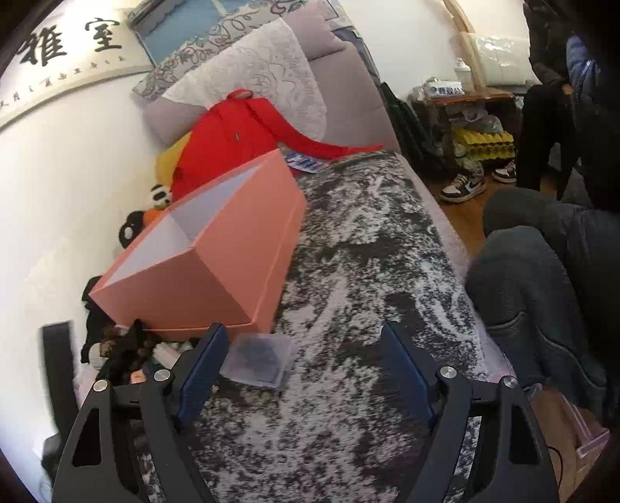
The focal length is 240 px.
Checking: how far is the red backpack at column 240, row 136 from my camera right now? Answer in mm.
613 millimeters.
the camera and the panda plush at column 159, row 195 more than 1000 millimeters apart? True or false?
False.
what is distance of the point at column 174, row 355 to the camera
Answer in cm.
25.8 centimeters.
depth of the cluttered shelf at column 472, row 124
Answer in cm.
85.7 centimeters.
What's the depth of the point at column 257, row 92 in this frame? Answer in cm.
65.1 centimeters.
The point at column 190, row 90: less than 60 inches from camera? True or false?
True.
